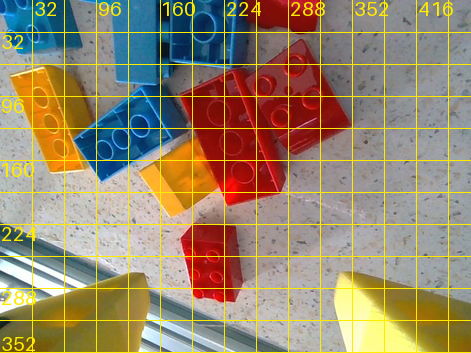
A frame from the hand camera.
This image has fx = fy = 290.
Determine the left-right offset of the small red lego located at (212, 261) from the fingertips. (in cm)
left by 1.7 centimeters
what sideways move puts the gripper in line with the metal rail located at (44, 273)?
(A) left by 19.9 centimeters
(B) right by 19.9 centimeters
(A)
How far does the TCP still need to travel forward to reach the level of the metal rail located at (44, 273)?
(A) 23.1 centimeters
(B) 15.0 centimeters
(B)
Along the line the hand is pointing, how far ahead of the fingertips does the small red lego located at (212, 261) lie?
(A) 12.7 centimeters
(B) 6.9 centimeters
(B)
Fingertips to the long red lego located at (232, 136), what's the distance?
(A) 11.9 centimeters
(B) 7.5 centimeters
(B)
